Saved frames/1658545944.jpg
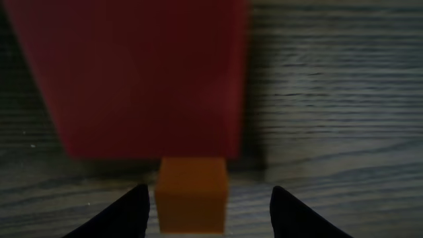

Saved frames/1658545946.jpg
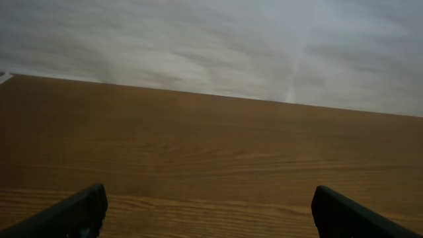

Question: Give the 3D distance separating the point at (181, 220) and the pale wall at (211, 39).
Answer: About 17.4 in.

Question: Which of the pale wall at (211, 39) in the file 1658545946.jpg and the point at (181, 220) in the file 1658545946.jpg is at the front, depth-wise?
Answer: The point at (181, 220) in the file 1658545946.jpg.

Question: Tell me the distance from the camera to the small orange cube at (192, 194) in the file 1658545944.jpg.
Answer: 3.0 in, roughly.

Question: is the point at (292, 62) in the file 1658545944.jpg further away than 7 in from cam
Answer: No

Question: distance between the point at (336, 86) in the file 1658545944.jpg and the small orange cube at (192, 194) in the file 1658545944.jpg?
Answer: Looks like 2.6 in.

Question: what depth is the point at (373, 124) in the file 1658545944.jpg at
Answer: It's about 3.5 in away.

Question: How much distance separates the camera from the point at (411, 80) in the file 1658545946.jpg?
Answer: About 24.5 in from the camera.

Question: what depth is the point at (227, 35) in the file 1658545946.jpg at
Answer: 21.7 in.

